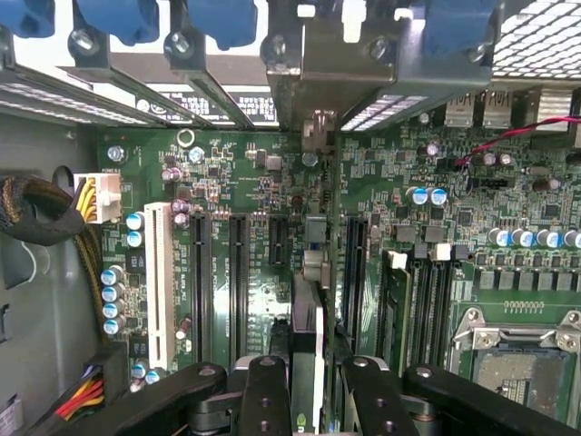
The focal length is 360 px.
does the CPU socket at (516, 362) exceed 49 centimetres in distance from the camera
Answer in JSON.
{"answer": false}
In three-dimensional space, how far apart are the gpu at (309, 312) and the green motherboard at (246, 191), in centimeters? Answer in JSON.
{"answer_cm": 7.9}
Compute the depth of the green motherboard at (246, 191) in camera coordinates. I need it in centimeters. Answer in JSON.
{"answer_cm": 18.6}
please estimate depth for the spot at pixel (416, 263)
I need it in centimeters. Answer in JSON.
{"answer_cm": 18.4}
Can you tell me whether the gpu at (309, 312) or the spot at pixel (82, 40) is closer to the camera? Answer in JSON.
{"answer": "spot at pixel (82, 40)"}
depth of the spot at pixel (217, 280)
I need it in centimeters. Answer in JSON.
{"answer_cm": 19.2}
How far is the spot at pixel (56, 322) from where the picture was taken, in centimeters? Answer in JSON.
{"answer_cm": 16.6}
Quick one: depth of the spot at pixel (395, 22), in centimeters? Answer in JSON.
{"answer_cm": 7.1}
